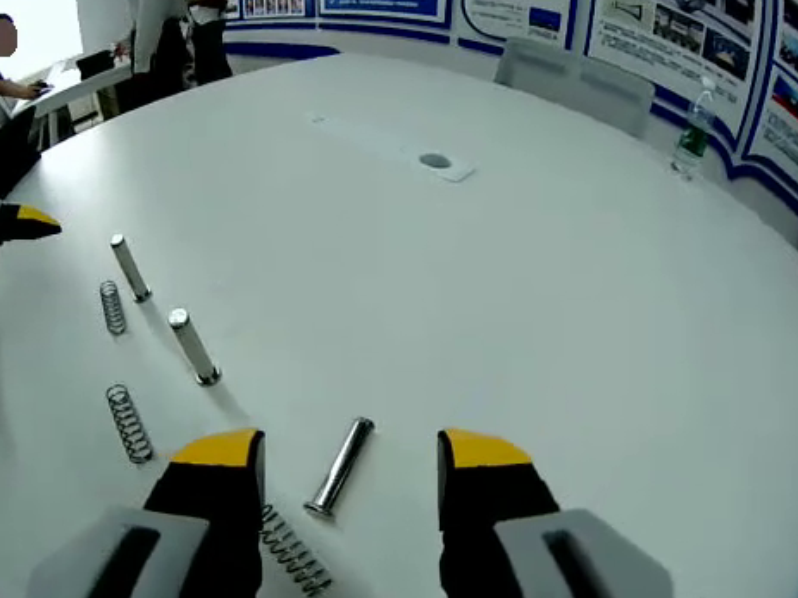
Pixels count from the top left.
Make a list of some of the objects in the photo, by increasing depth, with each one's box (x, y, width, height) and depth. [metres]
- metal coil spring: [260, 503, 73, 95], 0.137 m
- silver metal pin: [303, 417, 73, 102], 0.144 m
- metal coil spring: [107, 384, 46, 80], 0.171 m
- silver metal pin: [167, 308, 54, 78], 0.199 m
- silver metal pin: [110, 234, 42, 69], 0.222 m
- metal coil spring: [100, 279, 26, 55], 0.246 m
- grey chair: [495, 38, 160, 100], 0.658 m

